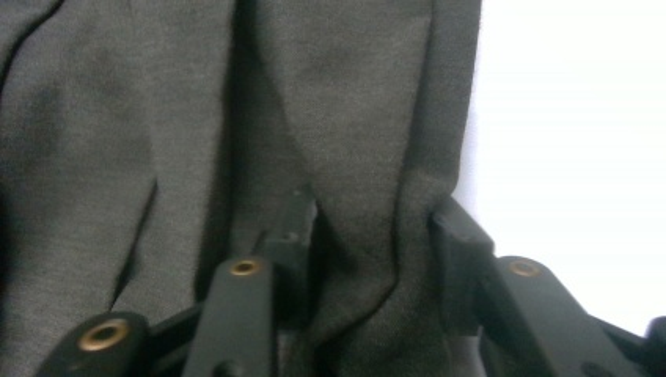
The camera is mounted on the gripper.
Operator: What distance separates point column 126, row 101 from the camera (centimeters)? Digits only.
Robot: 15.3
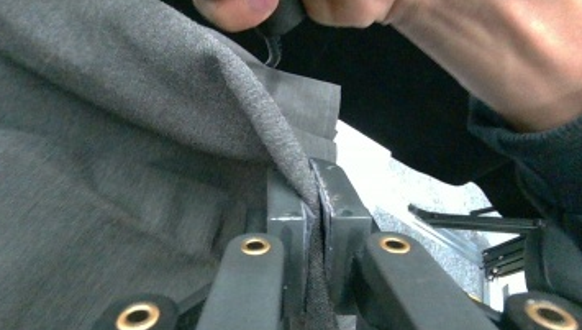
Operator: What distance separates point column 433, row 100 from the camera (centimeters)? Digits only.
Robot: 93.8
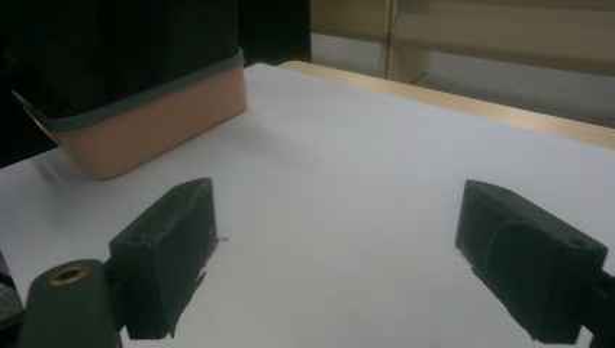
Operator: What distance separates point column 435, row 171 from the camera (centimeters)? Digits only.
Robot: 35.3
